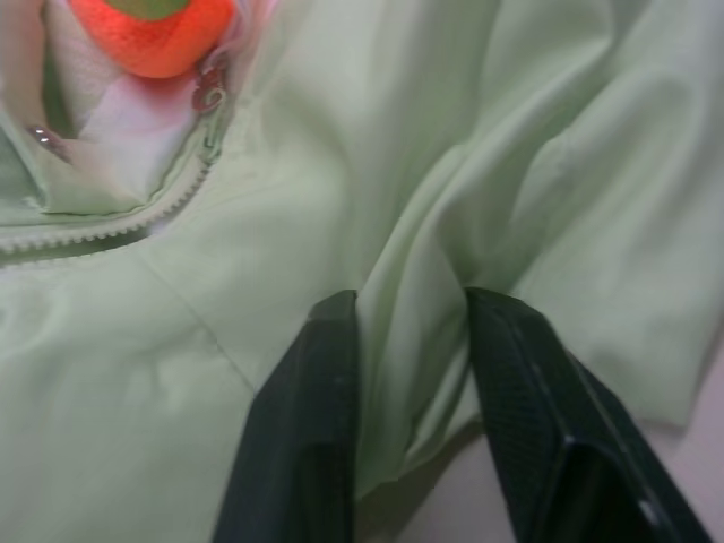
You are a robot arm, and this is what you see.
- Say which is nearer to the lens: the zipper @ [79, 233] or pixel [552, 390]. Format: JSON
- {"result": "pixel [552, 390]"}
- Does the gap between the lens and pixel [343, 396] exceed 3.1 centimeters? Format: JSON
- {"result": true}
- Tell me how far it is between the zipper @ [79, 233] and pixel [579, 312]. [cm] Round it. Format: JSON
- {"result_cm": 13}
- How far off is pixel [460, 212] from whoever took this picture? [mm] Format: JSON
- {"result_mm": 90}
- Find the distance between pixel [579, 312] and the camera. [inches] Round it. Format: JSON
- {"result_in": 4}
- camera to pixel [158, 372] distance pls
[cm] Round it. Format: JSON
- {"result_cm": 9}
